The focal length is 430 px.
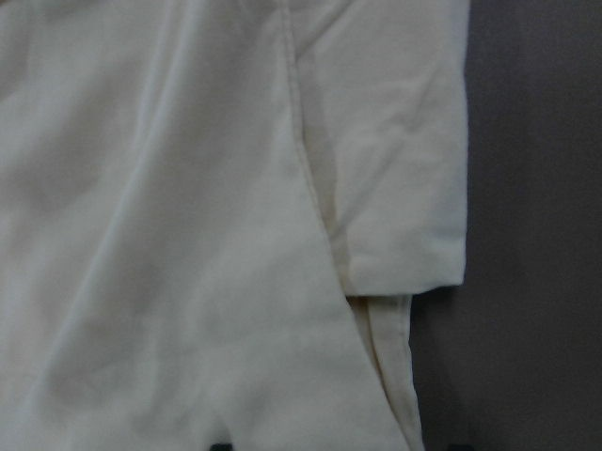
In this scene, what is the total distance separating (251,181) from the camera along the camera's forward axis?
0.147m

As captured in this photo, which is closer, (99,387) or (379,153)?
(379,153)

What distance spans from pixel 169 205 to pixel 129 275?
0.030m

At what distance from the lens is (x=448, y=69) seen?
131mm

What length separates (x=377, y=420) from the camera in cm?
14.8

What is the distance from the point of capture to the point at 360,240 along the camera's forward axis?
141 mm

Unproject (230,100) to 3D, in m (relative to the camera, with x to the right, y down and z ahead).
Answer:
(-0.024, -0.042, 0.147)

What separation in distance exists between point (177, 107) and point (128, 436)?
4.78 inches

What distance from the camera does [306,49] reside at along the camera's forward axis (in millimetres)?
141

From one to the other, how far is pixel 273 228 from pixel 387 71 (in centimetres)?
6.3

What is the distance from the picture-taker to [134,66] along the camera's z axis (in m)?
0.152

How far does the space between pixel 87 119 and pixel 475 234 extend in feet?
0.460

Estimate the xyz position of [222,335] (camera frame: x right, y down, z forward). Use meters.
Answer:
(-0.028, 0.039, 0.153)

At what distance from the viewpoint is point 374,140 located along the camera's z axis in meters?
0.138

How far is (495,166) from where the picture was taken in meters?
0.140

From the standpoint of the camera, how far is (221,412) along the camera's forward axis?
155 millimetres

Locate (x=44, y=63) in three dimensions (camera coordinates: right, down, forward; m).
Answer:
(-0.093, -0.058, 0.156)

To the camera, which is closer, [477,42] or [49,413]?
[477,42]

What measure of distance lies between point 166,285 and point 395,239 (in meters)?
0.082

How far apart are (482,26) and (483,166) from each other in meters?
0.044
